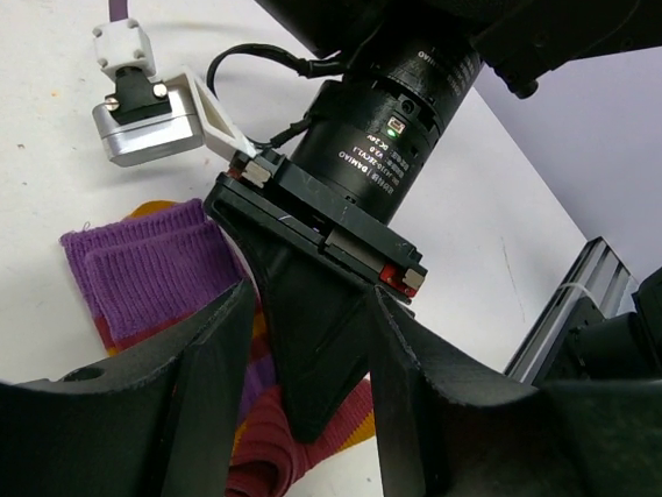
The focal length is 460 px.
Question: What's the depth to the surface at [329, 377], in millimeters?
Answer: 205 millimeters.

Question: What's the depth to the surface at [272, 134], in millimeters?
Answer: 352 millimeters.

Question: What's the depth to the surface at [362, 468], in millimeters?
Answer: 261 millimeters.

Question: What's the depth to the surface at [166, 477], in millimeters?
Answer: 74 millimeters.

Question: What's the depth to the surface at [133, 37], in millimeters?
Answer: 171 millimeters.

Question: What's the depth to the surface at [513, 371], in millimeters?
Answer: 390 millimeters.

